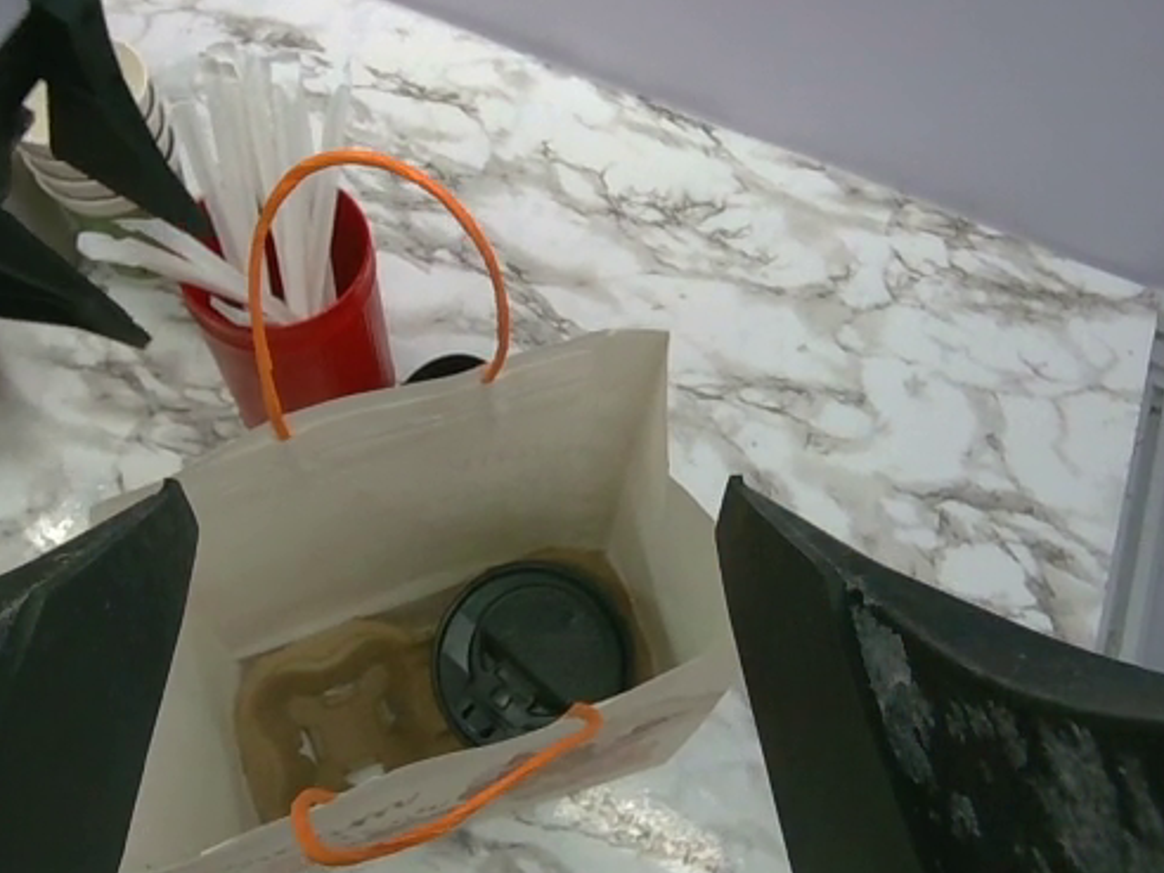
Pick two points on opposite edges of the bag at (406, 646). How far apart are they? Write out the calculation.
Real size ≈ 16.5 cm
Edges: (357, 397), (444, 831)
Apparent size = √((444 - 357)² + (831 - 397)²) = 443 px
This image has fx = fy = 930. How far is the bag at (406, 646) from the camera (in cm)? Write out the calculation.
Distance from the camera = focal length · real size / apparent size = 930 · 16.5 / 443 = 34.6 cm
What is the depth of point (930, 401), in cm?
62.5
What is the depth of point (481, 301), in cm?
65.7
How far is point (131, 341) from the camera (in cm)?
38.5
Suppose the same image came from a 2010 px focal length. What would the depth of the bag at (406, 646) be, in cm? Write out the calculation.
Distance from the camera = focal length · real size / apparent size = 2010 · 16.5 / 443 = 74.9 cm
